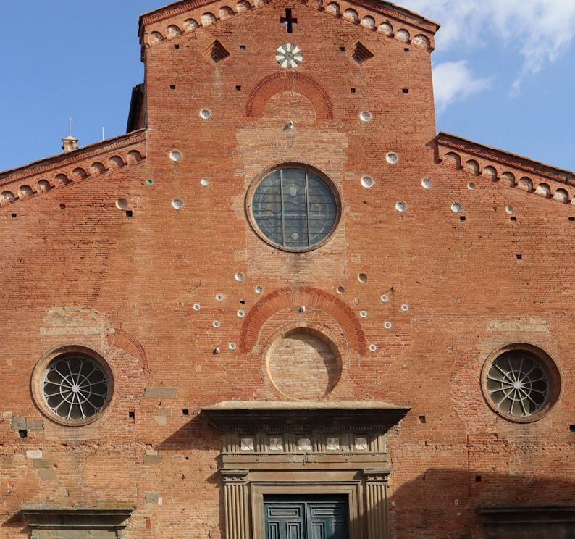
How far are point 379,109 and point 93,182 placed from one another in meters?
5.47

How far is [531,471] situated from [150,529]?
672cm

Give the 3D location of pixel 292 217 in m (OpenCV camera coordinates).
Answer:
(0.08, -0.93, 20.74)

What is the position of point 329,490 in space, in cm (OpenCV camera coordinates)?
(71, 376, 1948)

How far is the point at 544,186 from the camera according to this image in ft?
70.1

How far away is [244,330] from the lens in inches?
785

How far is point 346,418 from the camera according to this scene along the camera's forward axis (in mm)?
19536

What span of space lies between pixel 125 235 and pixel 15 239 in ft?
6.29

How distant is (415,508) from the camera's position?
19.7m

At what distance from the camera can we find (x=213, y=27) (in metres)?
21.3

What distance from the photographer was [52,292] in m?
19.6

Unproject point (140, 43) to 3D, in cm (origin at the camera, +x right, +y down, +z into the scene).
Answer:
(-272, -420, 2126)

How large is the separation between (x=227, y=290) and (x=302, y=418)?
260 cm

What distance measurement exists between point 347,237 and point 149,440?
5060mm

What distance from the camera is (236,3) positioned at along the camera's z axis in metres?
21.4

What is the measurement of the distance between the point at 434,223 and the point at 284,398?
167 inches

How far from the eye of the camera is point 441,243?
20864mm

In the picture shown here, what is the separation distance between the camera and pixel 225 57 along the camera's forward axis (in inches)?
835
